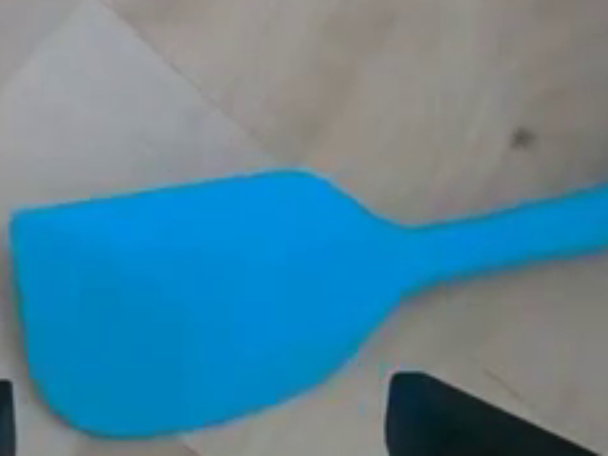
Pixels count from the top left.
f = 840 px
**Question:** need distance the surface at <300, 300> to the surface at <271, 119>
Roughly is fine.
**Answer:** 3 cm

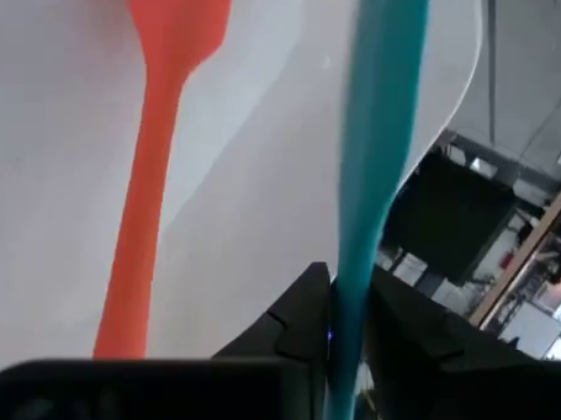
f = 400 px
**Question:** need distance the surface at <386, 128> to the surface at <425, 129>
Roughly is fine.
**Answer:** 8 cm

